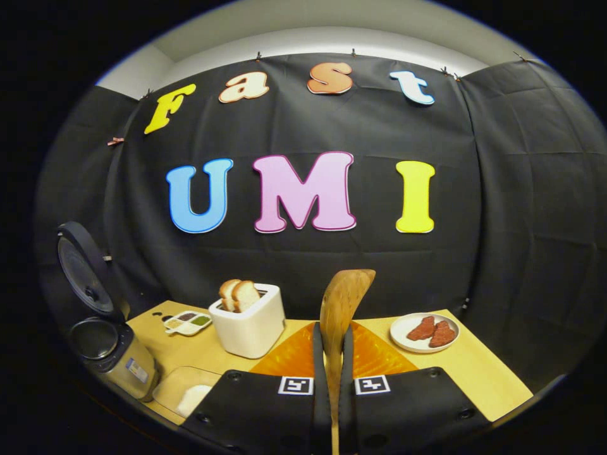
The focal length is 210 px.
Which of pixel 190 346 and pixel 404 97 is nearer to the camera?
pixel 190 346

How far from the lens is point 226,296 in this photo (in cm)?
44.9

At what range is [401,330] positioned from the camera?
0.477 metres

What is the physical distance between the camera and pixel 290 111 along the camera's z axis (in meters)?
0.709

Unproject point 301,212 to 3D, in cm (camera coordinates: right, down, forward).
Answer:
(-0.8, -6.2, 72.1)

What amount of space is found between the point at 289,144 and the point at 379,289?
28.40 inches

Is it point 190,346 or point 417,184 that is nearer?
point 190,346

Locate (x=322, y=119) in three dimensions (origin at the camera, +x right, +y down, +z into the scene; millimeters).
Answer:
(59, -494, 708)

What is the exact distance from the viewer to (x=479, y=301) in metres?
0.618

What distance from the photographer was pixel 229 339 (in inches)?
15.77

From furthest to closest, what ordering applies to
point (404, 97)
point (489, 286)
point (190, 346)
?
point (404, 97), point (489, 286), point (190, 346)

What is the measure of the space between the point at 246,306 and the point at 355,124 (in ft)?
2.674

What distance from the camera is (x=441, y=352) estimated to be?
33.3cm

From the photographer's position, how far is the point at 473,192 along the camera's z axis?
0.677m

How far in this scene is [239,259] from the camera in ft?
2.391

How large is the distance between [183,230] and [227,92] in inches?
29.30

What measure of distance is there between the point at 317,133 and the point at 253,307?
0.705m

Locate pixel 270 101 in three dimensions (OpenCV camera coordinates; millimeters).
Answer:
(-167, -615, 708)

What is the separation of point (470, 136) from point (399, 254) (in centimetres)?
81.7

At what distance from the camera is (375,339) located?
0.097 metres

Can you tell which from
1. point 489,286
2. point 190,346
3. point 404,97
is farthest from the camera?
point 404,97

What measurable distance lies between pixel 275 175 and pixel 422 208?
0.584m

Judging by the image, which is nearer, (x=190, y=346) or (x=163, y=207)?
(x=190, y=346)
